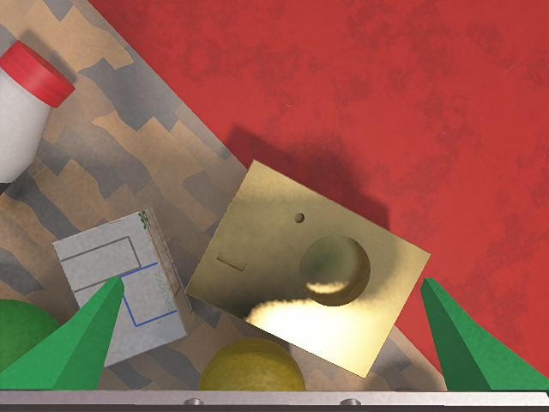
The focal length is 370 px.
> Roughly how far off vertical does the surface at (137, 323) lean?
approx. 90 deg
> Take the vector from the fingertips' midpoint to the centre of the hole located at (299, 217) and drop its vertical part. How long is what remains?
approx. 24 mm
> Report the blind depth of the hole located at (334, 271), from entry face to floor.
approx. 11 mm
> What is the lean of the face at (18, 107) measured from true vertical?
approx. 45 deg
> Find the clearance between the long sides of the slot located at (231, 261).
approx. 4 mm
